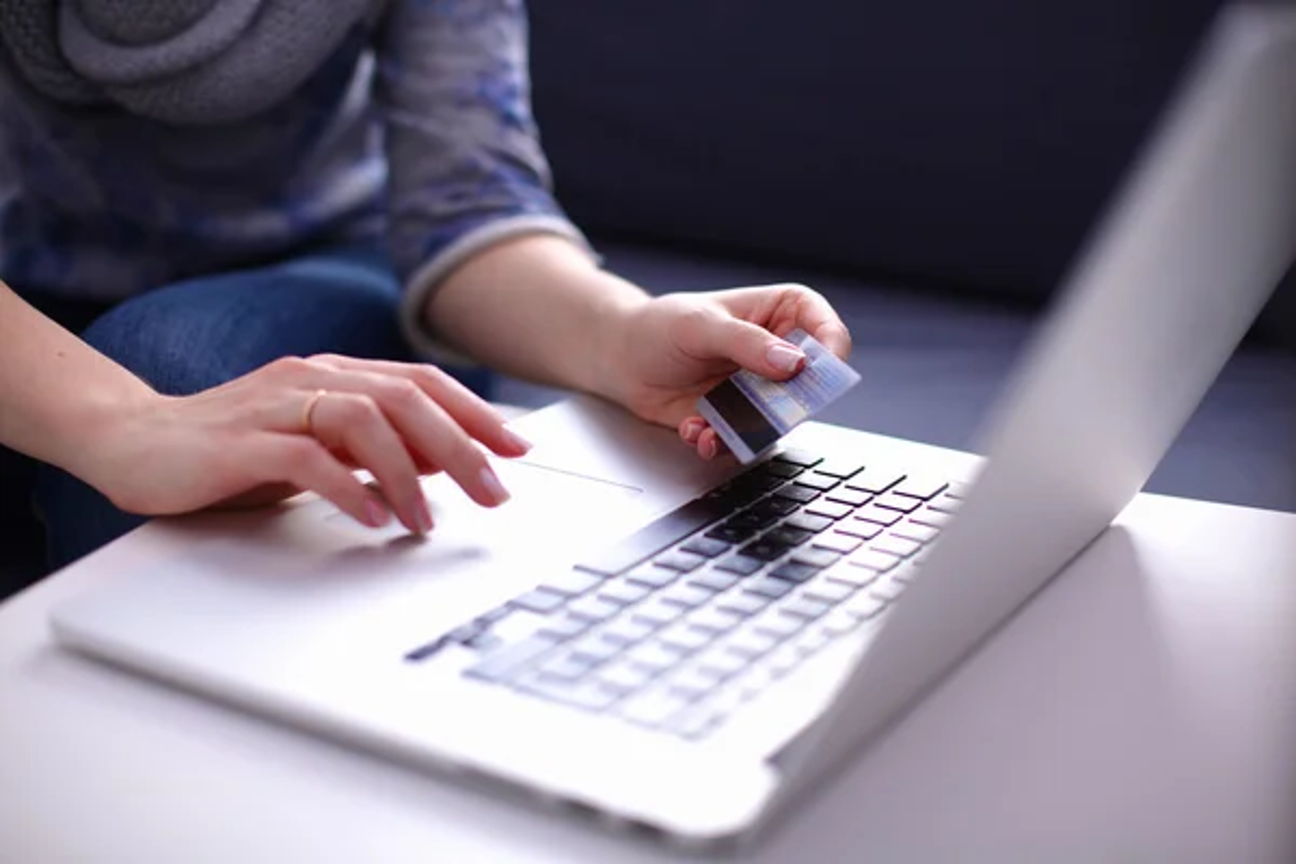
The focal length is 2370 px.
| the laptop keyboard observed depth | 913 millimetres. |
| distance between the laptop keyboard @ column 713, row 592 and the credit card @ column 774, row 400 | 171 millimetres. |
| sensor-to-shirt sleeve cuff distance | 1374 millimetres. |
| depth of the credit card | 1063 millimetres. |
